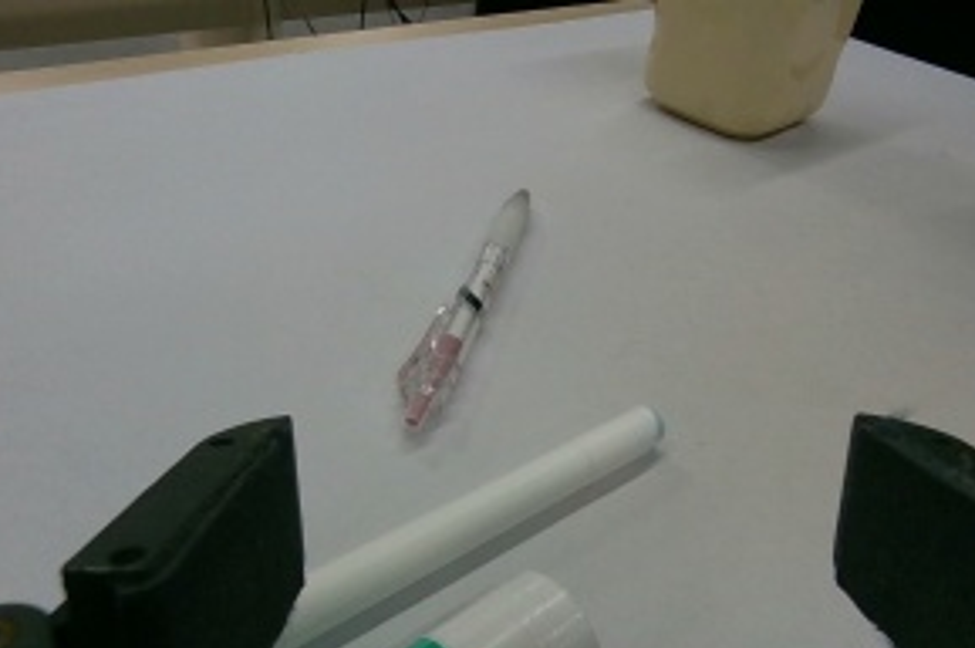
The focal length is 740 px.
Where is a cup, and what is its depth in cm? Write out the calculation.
Pixel: (743, 59)
Endpoints: (649, 69), (834, 69)
Apparent size = 834 - 649 = 185 px
True size ≈ 9.7 cm
Distance = focal length * true size / apparent size = 740 * 9.7 / 185 = 38.8 cm
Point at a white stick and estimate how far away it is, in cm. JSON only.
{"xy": [345, 585], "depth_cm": 15.6}
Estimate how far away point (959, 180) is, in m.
0.376
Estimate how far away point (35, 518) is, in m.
0.171
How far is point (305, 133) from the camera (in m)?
0.347
